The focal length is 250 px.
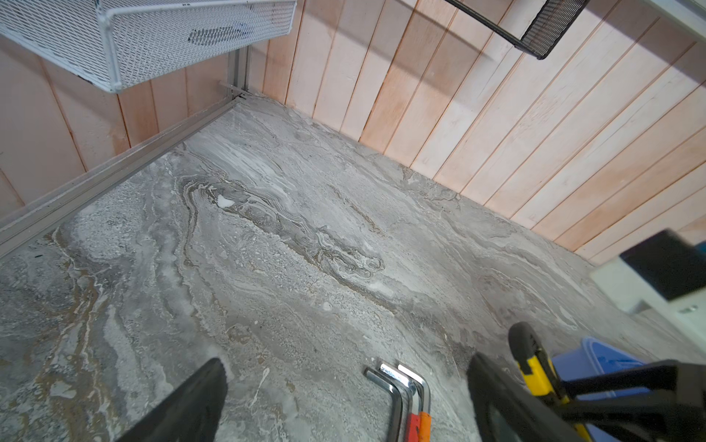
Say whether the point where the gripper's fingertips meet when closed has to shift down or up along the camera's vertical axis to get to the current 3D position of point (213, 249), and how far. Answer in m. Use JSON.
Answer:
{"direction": "up", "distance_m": 0.028}

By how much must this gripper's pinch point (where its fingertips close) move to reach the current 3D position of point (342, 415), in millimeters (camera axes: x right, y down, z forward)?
(-3, 108, 130)

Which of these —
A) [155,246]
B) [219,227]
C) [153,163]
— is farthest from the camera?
[153,163]

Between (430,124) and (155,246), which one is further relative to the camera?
(430,124)

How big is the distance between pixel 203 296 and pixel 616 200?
823 millimetres

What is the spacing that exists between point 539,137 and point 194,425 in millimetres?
670

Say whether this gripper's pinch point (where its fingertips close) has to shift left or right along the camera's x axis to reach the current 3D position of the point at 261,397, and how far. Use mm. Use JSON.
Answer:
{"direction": "left", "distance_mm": 71}

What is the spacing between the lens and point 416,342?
298mm

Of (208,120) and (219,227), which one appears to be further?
(208,120)

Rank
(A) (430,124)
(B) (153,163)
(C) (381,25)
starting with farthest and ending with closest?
(A) (430,124) → (C) (381,25) → (B) (153,163)

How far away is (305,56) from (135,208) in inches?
16.45

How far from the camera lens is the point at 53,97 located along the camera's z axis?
10.39 inches

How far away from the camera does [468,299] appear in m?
0.376

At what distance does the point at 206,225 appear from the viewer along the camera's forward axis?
0.959 ft

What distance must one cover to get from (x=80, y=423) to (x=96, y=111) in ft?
1.073

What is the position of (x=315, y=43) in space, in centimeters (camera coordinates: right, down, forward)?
(-6.3, -34.4, 49.6)

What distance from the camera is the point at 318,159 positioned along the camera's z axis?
0.458m

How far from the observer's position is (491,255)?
472mm

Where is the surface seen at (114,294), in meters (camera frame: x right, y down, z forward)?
(-0.205, 0.055, 0.218)

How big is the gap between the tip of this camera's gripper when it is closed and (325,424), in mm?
164

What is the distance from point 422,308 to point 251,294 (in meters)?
0.217

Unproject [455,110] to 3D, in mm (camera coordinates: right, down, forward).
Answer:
(228, -228, 518)

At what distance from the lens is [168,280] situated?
0.791 feet

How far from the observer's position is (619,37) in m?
0.409

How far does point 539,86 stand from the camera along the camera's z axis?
0.467 metres

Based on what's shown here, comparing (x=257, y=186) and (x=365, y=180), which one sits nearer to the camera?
(x=257, y=186)

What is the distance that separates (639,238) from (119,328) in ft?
3.228
